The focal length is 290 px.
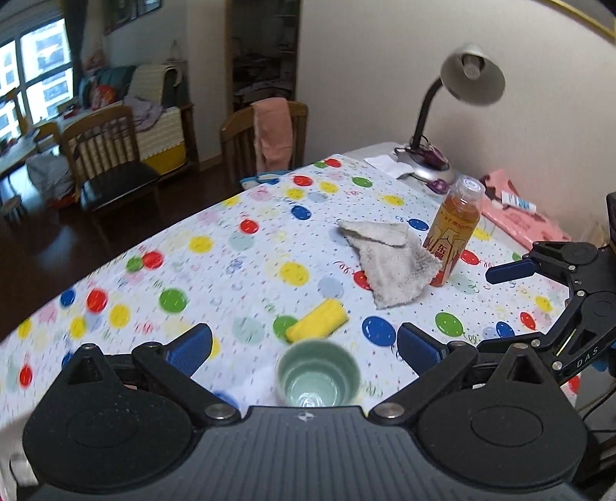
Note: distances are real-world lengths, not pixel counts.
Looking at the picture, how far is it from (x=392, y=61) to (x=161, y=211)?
4.286 ft

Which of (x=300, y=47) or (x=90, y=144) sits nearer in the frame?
(x=300, y=47)

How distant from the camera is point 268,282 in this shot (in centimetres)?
44.0

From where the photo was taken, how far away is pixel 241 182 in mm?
1088

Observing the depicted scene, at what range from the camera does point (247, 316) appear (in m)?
0.39

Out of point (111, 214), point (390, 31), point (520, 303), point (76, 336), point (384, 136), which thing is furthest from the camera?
point (111, 214)

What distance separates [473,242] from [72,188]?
8.045 ft

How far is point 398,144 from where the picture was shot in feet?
2.89

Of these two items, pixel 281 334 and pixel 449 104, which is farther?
pixel 449 104

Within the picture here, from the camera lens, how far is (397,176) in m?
0.71

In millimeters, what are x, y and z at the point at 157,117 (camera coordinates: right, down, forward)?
(-908, -810, 1451)

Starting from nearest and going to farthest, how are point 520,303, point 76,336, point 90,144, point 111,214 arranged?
point 76,336 → point 520,303 → point 90,144 → point 111,214

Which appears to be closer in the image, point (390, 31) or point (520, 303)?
point (520, 303)

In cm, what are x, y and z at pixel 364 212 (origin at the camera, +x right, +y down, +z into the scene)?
(11.7, -7.8, 58.7)

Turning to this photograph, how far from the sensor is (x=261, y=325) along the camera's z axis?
386 millimetres

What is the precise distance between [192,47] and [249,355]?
1.98 meters

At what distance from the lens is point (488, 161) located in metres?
0.76

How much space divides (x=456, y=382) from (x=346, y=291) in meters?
0.37

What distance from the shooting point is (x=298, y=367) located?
30.4 cm

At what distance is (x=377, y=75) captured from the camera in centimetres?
85.8

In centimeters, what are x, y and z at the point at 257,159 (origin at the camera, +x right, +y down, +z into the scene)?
(-20.1, -36.5, 111.0)

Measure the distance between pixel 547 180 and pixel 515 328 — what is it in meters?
0.57

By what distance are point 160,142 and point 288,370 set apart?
1.76 meters
